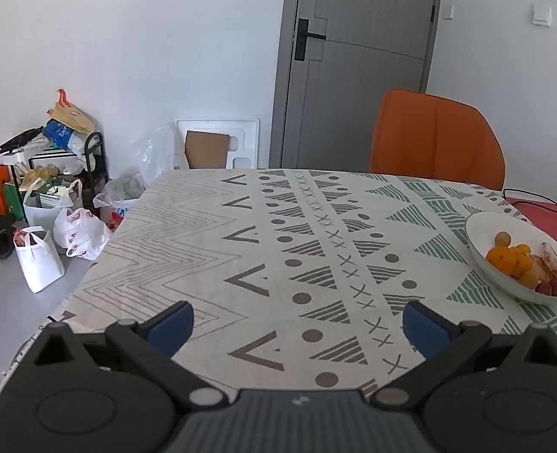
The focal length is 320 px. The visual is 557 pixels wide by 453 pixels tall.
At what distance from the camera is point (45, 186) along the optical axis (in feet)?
4.450

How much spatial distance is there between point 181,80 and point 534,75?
5.468 ft

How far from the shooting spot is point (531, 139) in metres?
0.890

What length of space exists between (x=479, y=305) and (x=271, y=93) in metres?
1.565

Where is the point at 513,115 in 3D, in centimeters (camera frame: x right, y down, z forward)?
(93.9, -45.5, 96.7)

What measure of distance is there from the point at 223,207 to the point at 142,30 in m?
1.508

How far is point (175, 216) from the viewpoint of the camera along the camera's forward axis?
417mm

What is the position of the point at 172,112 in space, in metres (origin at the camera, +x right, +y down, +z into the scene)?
(-0.591, -0.623, 1.613)

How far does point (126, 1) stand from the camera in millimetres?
1241

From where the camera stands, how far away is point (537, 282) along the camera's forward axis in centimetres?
30.1

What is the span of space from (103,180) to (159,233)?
158.4 centimetres

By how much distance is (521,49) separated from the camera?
0.843 meters

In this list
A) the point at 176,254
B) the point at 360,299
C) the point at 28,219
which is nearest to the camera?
the point at 360,299

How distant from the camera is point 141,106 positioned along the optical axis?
156.9cm

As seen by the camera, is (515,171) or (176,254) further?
(515,171)

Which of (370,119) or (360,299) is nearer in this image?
(360,299)

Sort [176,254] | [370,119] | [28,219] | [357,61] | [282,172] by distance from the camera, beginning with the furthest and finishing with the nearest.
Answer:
[370,119], [357,61], [28,219], [282,172], [176,254]

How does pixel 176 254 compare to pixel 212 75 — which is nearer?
pixel 176 254

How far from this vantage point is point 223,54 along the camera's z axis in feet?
4.851

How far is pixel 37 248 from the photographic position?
3.484 ft

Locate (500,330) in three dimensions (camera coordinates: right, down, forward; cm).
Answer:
(23.5, 11.2, 26.6)

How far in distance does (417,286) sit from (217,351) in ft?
0.740

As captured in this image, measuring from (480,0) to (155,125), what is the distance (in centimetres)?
183.9
